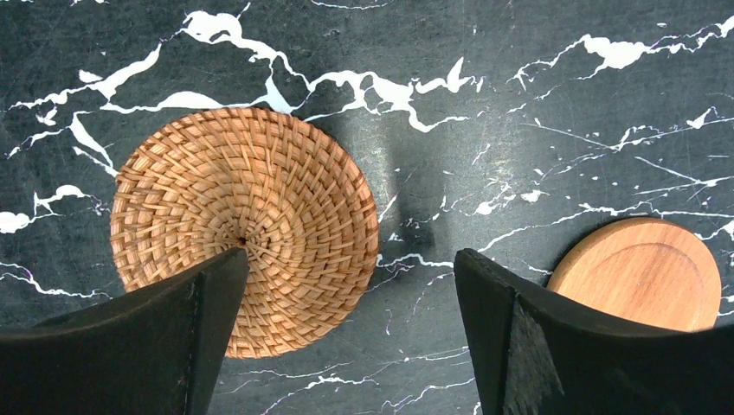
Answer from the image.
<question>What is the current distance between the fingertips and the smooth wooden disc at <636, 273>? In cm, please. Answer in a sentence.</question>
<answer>I'd put it at 13.7 centimetres.</answer>
